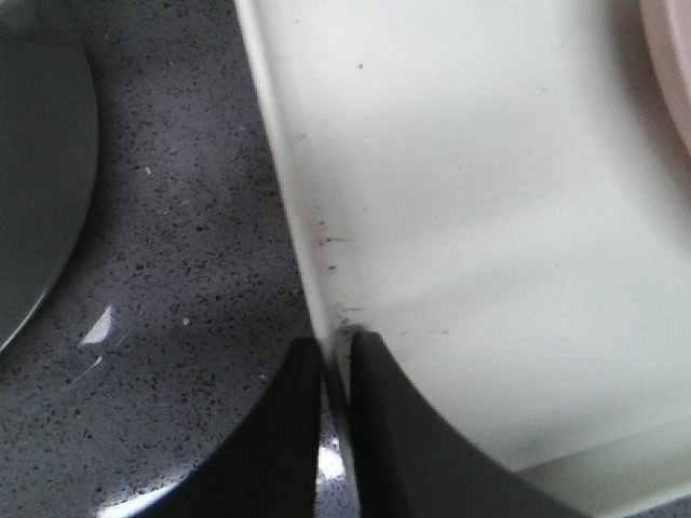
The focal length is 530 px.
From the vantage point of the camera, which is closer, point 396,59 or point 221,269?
point 396,59

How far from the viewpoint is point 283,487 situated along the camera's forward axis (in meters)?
0.064

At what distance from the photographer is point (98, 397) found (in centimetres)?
23.5

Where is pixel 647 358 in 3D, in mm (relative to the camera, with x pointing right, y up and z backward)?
(82, -33, -140)

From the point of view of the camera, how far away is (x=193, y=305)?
0.806 feet

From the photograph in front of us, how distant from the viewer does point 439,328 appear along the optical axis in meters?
0.135

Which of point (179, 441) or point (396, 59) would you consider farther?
point (179, 441)

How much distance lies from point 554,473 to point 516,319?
41mm

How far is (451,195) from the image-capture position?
0.133m

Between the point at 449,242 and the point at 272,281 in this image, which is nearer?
the point at 449,242

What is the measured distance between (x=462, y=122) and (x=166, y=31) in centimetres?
19.0

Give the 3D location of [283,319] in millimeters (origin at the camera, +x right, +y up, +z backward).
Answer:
(-23, -41, -248)

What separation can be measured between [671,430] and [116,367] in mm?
208

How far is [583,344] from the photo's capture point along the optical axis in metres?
0.138

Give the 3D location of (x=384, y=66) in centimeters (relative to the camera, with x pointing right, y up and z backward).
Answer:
(1.3, 4.0, -12.9)

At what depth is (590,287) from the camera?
0.452ft

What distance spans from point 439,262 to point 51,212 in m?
0.175

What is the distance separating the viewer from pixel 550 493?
137 millimetres

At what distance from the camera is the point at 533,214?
0.135 metres

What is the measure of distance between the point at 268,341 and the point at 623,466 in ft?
0.493

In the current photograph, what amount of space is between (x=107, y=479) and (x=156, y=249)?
0.100 m
